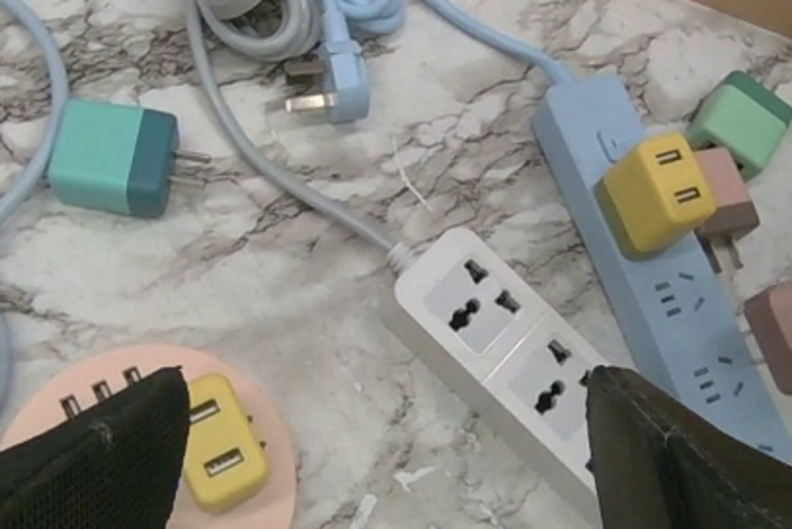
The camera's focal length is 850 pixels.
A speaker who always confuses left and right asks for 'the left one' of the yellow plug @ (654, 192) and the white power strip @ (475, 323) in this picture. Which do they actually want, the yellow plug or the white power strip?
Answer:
the yellow plug
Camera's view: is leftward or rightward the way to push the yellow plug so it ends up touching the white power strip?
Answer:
leftward
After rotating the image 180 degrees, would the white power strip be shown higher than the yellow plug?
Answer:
yes
